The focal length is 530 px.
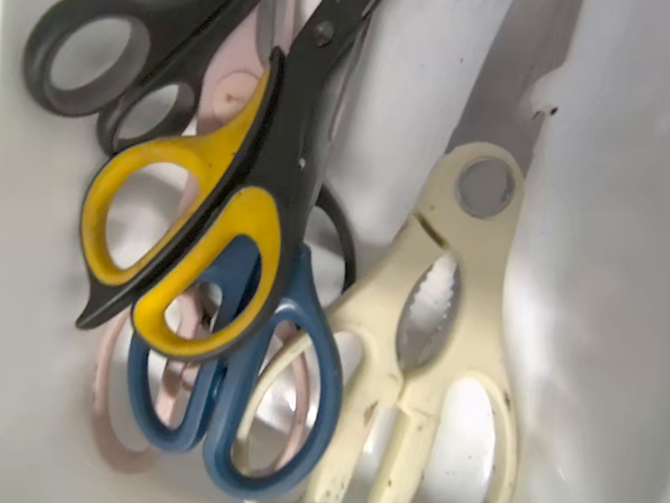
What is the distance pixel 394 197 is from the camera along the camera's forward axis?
6.92 inches

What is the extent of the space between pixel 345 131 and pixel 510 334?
0.076 m

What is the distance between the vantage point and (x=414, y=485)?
0.552ft

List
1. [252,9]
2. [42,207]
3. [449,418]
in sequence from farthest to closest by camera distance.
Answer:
1. [449,418]
2. [252,9]
3. [42,207]

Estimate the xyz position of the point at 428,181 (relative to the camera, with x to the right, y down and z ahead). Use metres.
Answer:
(0.025, -0.019, 0.163)

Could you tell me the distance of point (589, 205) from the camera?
0.172 meters

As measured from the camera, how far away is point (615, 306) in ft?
0.568

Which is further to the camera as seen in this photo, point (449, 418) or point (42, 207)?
point (449, 418)

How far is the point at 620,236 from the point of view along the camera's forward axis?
171 mm

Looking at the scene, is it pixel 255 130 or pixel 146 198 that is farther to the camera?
pixel 146 198

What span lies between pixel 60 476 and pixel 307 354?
0.085 meters

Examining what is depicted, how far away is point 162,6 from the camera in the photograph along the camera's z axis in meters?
0.134

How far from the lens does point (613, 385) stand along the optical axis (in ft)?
0.563

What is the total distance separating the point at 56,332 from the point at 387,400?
0.101 metres

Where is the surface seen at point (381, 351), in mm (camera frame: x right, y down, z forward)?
(12, 27, 162)

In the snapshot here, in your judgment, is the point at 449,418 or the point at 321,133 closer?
the point at 321,133

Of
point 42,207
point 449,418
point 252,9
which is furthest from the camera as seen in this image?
point 449,418

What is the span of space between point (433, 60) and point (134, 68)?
89mm

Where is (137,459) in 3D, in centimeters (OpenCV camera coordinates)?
(-6.9, 6.8, 17.4)

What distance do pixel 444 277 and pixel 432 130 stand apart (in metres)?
0.042

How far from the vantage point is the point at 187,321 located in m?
0.164

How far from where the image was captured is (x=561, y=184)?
17.3 centimetres

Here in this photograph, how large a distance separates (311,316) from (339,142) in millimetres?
56
